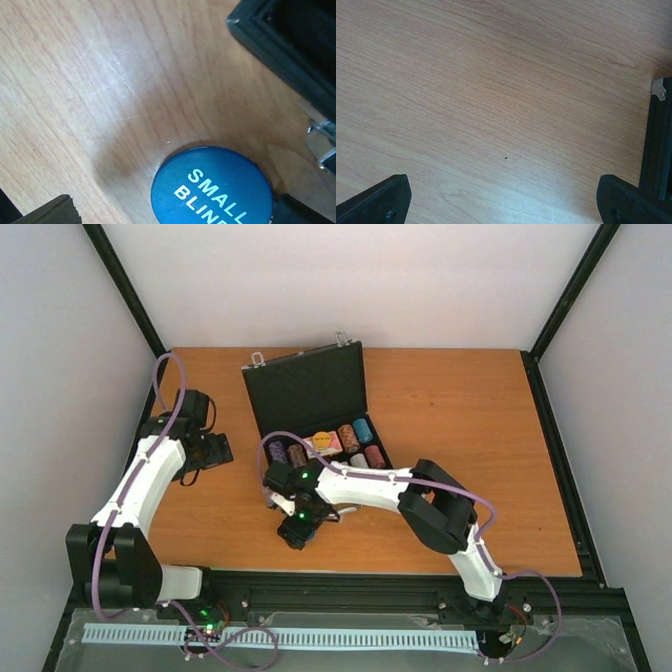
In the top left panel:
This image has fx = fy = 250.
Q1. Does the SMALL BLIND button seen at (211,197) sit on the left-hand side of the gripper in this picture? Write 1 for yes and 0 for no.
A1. 0

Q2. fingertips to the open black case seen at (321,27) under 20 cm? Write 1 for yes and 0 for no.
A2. 1

